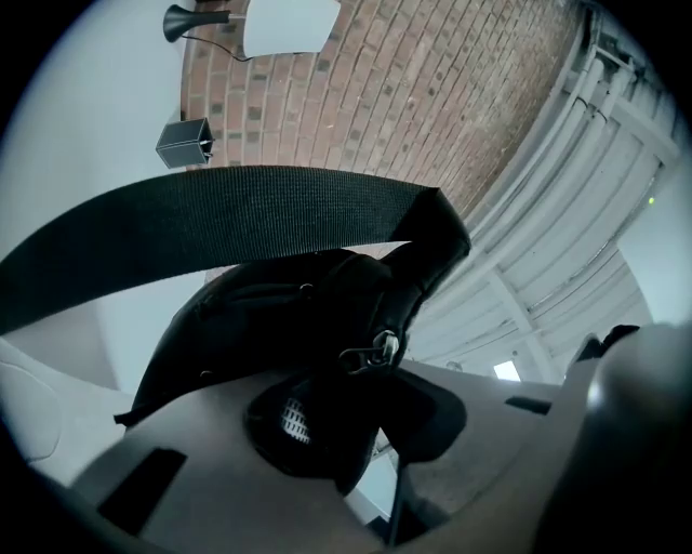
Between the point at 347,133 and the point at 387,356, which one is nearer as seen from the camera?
the point at 387,356

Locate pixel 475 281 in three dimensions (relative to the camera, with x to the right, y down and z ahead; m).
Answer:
(1.152, 0.059, 1.246)

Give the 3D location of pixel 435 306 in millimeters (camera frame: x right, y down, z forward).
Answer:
(991, 352, 1684)

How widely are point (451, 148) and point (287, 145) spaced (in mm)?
788

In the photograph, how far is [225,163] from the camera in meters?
0.418

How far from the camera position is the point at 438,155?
650mm

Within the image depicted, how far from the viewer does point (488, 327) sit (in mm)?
1407

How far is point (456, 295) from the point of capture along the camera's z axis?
1445mm

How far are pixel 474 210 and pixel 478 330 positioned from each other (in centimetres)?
130.1

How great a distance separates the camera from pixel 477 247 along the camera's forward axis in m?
1.162

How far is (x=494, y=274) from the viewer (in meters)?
1.237

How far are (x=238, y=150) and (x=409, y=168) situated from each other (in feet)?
2.376

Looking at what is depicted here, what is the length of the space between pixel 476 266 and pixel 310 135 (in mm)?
1519

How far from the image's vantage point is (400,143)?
1.852 ft

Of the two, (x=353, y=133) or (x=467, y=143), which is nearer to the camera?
(x=353, y=133)

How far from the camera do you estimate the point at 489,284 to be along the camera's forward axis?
4.491 ft

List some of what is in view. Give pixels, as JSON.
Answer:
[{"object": "wide black strap", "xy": [215, 223]}]

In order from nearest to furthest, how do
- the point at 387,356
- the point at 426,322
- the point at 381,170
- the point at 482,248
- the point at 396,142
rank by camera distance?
the point at 387,356 → the point at 396,142 → the point at 381,170 → the point at 482,248 → the point at 426,322
